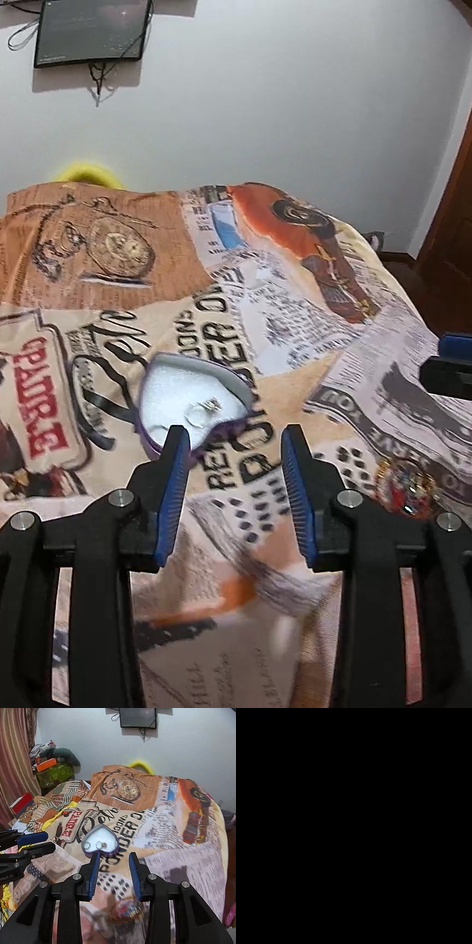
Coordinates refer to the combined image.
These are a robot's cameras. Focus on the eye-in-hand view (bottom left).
Between the colourful beaded ornament at pixel <129, 909> and the surface at <177, 781>, the greater distance from the camera belongs to the surface at <177, 781>.
Between the purple heart-shaped jewelry box at pixel <100, 841> and the surface at <29, 772>, the greater distance from the camera belongs to the surface at <29, 772>.
Between the printed newspaper-pattern bedspread at pixel <170, 835> and the surface at <64, 764>, the greater distance from the camera belongs to the surface at <64, 764>.
Between the surface at <200, 792> and the surface at <121, 820>, the greater distance from the camera belongs to the surface at <200, 792>.
Between the surface at <154, 805> and the surface at <157, 881>, the greater distance from the camera belongs to the surface at <154, 805>.
